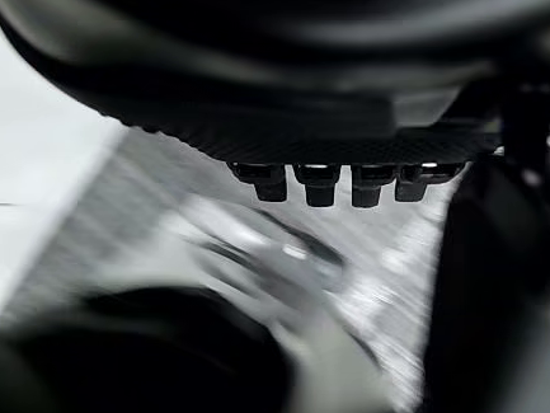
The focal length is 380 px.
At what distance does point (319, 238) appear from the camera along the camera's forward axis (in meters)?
0.603

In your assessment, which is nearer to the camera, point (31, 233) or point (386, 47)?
point (386, 47)

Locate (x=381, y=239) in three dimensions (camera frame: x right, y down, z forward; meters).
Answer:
(0.168, 0.051, 0.585)

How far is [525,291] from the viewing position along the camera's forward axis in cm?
4.0

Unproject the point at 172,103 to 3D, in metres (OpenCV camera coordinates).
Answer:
(-0.015, -0.015, 0.063)

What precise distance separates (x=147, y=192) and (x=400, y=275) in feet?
1.378

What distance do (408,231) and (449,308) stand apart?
1.813 ft

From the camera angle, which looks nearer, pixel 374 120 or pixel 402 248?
pixel 374 120

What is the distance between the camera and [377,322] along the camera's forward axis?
0.596 m

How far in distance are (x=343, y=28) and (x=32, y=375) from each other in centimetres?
9.0

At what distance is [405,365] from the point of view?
59.3 centimetres

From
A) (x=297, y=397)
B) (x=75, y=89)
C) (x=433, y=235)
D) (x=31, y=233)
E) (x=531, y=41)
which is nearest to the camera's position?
(x=531, y=41)

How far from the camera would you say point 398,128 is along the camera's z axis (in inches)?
2.33

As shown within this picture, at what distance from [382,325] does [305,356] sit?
1.712 ft

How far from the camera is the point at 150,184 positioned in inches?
25.24

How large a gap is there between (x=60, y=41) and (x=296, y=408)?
90mm

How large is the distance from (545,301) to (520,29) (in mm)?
30

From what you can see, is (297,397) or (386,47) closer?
(386,47)

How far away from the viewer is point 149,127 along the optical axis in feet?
0.254

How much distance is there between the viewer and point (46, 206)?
67.2 centimetres

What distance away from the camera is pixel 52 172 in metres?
0.666

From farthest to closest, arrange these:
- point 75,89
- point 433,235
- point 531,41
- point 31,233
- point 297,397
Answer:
point 31,233
point 433,235
point 297,397
point 75,89
point 531,41

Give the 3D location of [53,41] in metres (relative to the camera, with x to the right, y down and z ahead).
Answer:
(-0.028, -0.021, 0.058)
